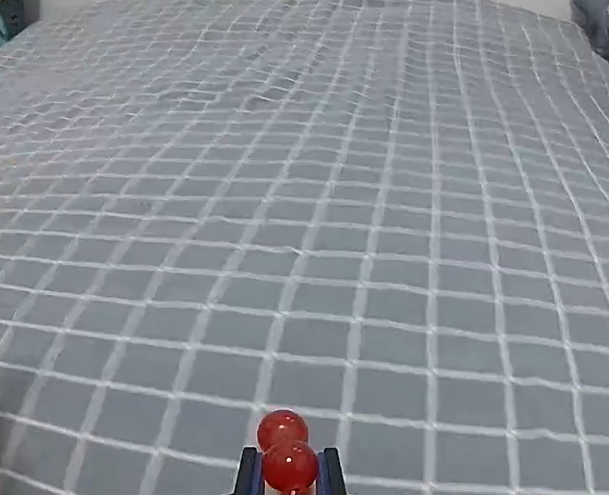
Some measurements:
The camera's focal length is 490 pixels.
<question>From the camera, how far is the spot at pixel (419, 119)? [centimeters] Return JSON.</question>
<answer>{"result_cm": 60.8}</answer>
<question>Camera-to-spot at pixel (538, 386) range? [centimeters] Return JSON.</question>
<answer>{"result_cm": 27.1}</answer>
<question>depth from camera for the spot at pixel (511, 476)
[centimeters] Return JSON.</question>
<answer>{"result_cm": 22.5}</answer>
<question>How long would a straight line from the spot at pixel (333, 47) to the spot at pixel (511, 476) be? [centimeters] Return JSON.</question>
<answer>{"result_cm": 77.8}</answer>
<question>At what distance from the camera does the spot at pixel (333, 47) appear? [centimeters] Return JSON.</question>
<answer>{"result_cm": 83.2}</answer>
<question>Would you say the spot at pixel (407, 335) sits under 50 centimeters away from the camera? Return JSON.</question>
<answer>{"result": true}</answer>
